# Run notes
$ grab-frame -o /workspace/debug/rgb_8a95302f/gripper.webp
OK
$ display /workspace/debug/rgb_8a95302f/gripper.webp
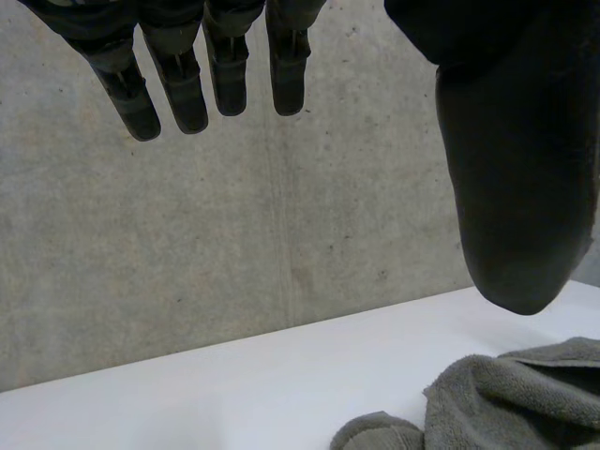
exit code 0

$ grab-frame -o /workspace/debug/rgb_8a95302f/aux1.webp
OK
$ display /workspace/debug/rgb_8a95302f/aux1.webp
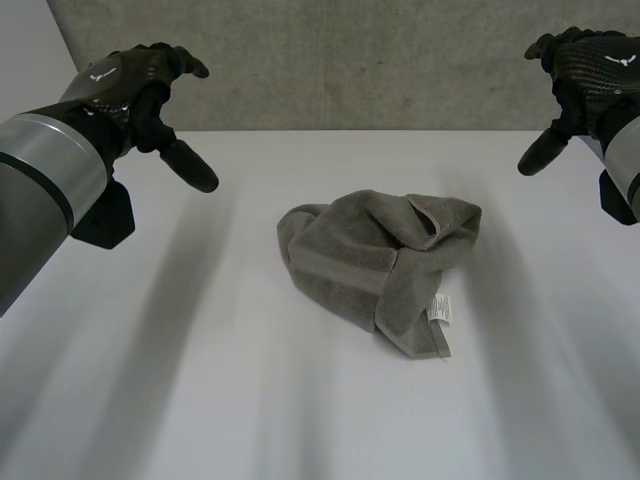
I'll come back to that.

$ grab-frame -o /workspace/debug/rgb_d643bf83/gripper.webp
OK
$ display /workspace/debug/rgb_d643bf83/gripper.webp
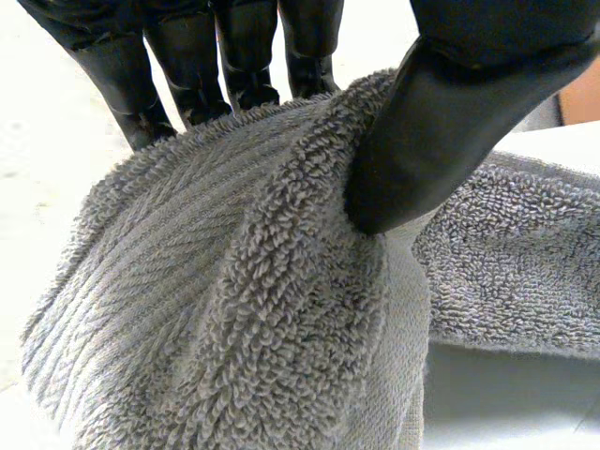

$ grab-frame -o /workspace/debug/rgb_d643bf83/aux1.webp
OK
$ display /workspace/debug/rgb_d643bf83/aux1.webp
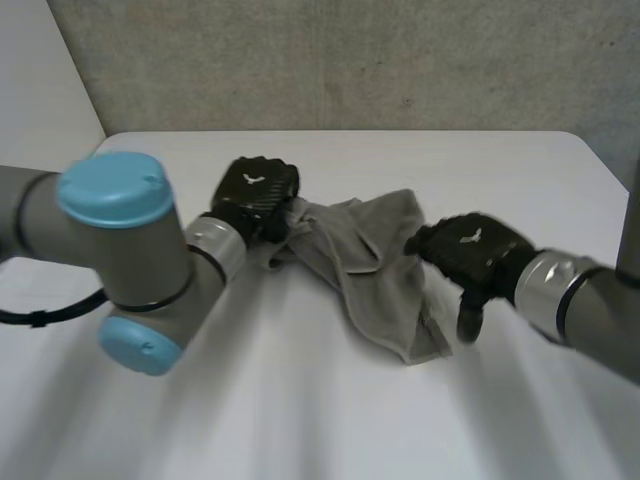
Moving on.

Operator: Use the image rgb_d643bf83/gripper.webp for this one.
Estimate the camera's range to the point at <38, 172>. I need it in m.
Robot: 0.503 metres.
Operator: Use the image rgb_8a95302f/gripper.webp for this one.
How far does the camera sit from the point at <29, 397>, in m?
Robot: 0.594 metres.
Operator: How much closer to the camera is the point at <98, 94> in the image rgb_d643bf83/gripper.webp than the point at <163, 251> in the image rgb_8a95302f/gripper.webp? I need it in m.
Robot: 0.127 metres.
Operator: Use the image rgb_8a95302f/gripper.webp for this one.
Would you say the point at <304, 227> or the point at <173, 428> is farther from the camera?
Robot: The point at <304, 227>.
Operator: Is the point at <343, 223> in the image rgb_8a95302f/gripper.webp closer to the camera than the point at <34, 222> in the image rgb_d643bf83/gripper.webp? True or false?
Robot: False.
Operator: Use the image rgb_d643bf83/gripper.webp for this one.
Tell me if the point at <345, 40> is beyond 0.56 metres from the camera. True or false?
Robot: True.
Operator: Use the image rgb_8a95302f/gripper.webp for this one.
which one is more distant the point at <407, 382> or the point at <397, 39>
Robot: The point at <397, 39>.
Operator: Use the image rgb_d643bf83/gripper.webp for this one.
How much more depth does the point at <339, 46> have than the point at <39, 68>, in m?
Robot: 0.246 metres.
